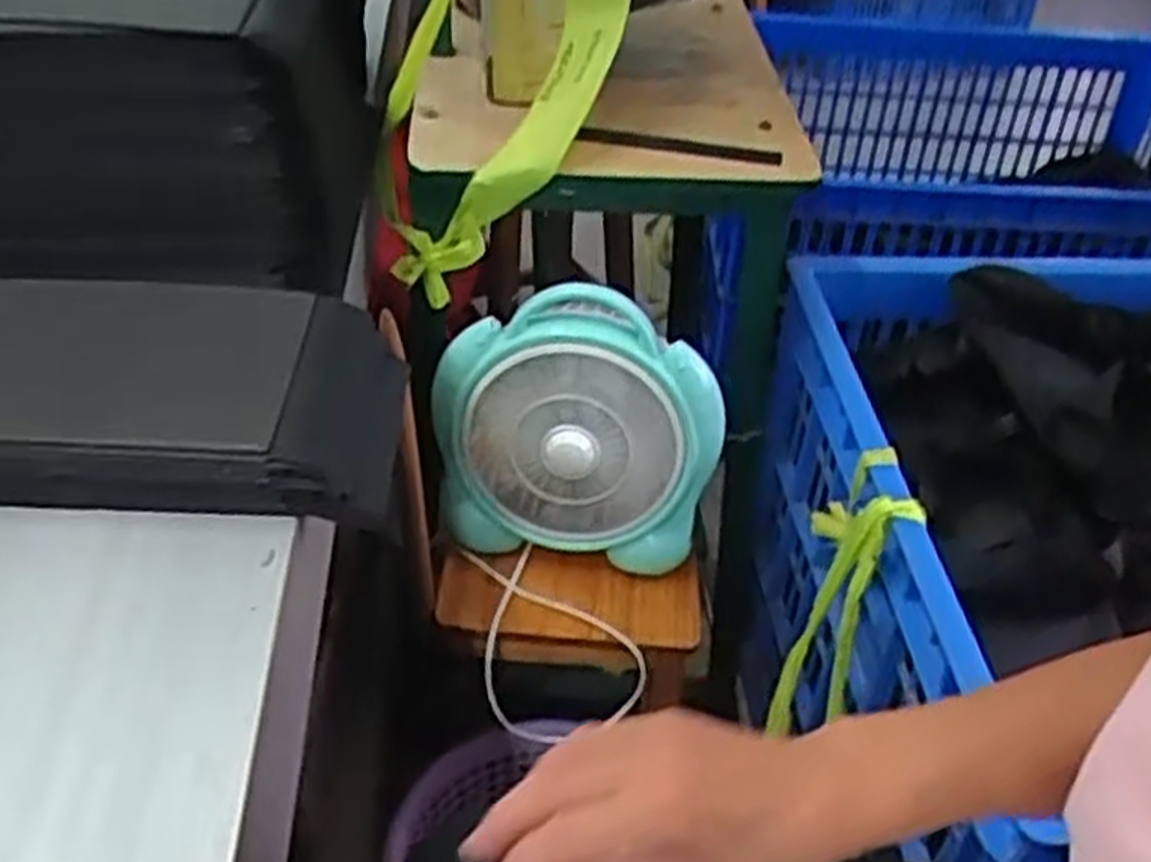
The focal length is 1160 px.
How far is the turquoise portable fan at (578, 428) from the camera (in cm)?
99.6
